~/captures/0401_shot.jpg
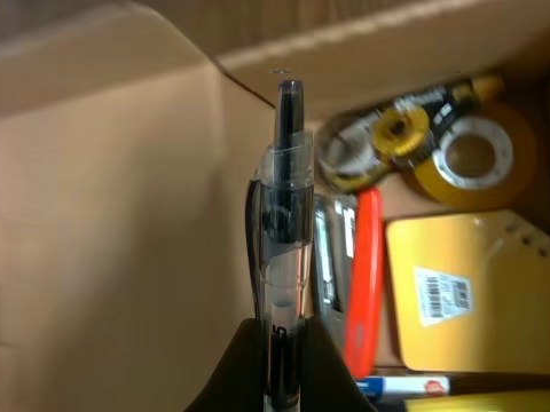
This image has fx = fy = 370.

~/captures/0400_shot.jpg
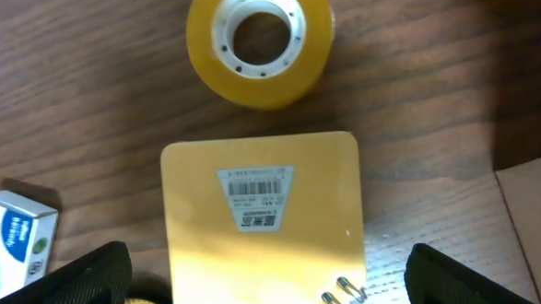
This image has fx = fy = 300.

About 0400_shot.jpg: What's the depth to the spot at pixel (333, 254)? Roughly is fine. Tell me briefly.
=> It's about 116 mm away.
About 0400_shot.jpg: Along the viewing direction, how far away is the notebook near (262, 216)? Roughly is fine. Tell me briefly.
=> Estimated at 118 mm.
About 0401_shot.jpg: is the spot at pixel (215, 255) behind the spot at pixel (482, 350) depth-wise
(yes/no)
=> No.
